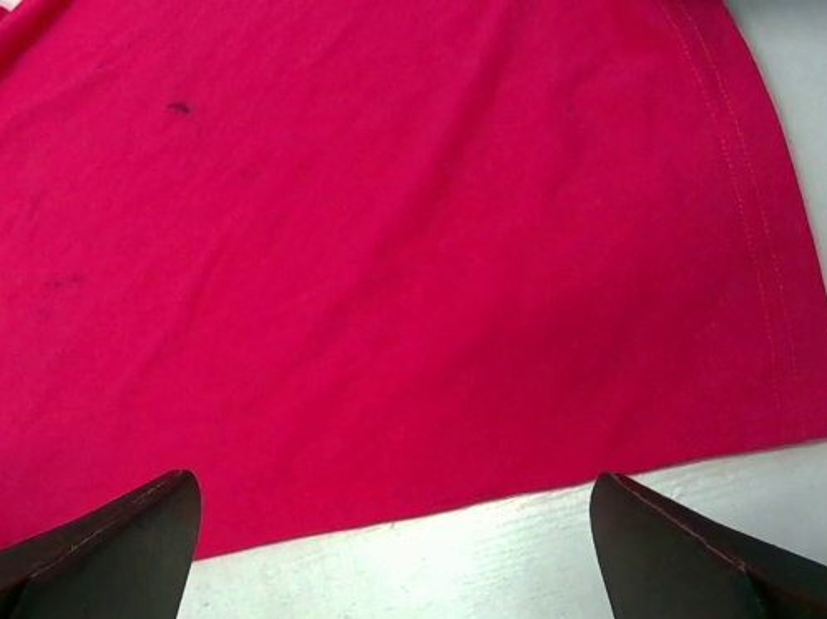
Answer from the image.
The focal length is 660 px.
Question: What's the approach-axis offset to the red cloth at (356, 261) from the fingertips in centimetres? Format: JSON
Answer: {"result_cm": 17.4}

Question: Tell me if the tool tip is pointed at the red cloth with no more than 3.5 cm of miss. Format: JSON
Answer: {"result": false}

